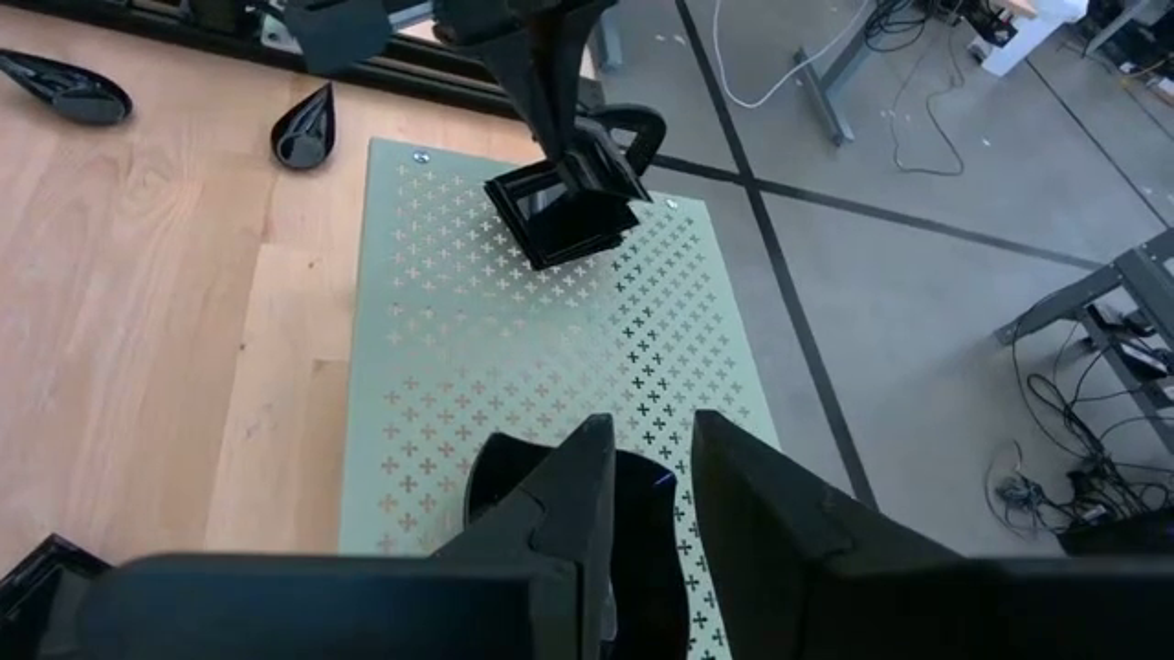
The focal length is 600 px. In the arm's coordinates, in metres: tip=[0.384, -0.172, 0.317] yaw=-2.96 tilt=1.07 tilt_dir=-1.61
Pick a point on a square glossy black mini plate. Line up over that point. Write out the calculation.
Square glossy black mini plate: pixel (558, 217)
Spot straight below the gripper: below the picture
Gap right in the picture ~ 0.020 m
Gap up in the picture ~ 0.207 m
Picture right, in the arm's axes = (cos(yaw), sin(yaw)) = (cos(-2.96), sin(-2.96)) = (-0.984, -0.181)
Picture up, in the arm's axes = (-sin(yaw), cos(yaw)) = (0.181, -0.984)
Move = gap right * picture right + gap up * picture up = 0.020 * (-0.984, -0.181) + 0.207 * (0.181, -0.984) = (0.018, -0.207) m
New position = tip + move = (0.384, -0.172) + (0.018, -0.207) = (0.402, -0.379) m
Length of the move = sqrt(0.018**2 + (-0.207)**2) = 0.208 m
Lined up to begin with (within 0.02 m)? 0.208 >= 0.02, so no
